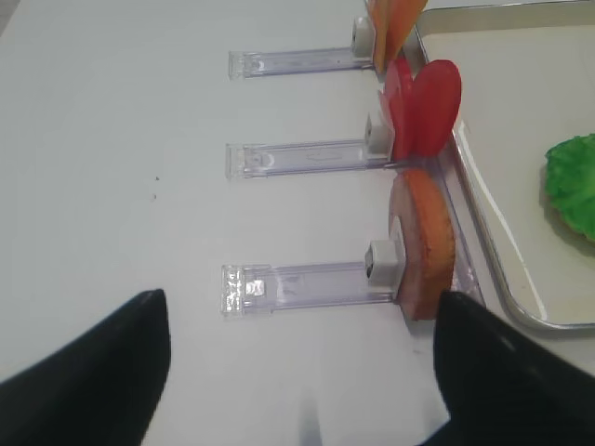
How long is the red slice near (437, 93) please?
A) 1.6 centimetres
B) 3.4 centimetres
C) 7.4 centimetres
D) 0.7 centimetres
C) 7.4 centimetres

To grasp the red slice near (437, 93), what opening width is needed?
A) 4.7 centimetres
B) 3.3 centimetres
B) 3.3 centimetres

What's the depth of the red slice near (437, 93) in this frame?
A) 34.4 centimetres
B) 71.9 centimetres
A) 34.4 centimetres

